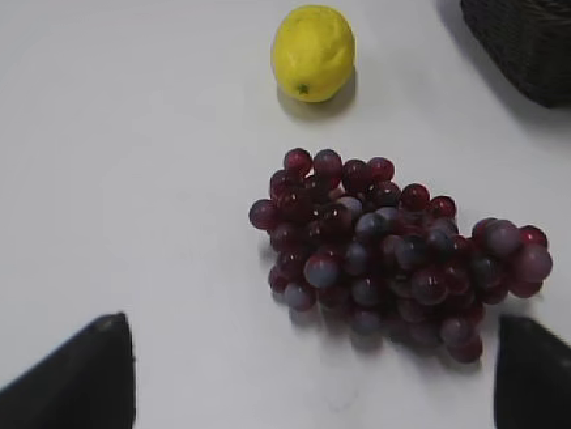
Based on this photo, what's the distance between the surface at (55,41) and the lemon located at (314,54)? (in metres)
0.245 m
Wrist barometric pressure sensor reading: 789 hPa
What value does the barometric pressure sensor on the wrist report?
The sensor reports a pressure of 789 hPa.
Tell me which of the surface at (558,407) and the lemon located at (314,54) sits nearer to the lens.
The surface at (558,407)
What depth does the camera see the surface at (261,149) at? (in metres)
0.465 m
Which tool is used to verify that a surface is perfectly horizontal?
A spirit level.
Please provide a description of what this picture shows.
The picture shows a bunch of dark red grapes and a yellow lemon on a pale surface, with part of a dark woven basket in the upper right corner and the dark, blurred tips of a gripper at the lower edges.
I want to know how far the surface at (261,149) is from the surface at (542,421). (in metres)
0.378 m
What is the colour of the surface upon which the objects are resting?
The surface is white.
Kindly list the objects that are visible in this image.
A lemon, a bunch of grapes, part of a dark basket and the gripper's fingertips are visible.
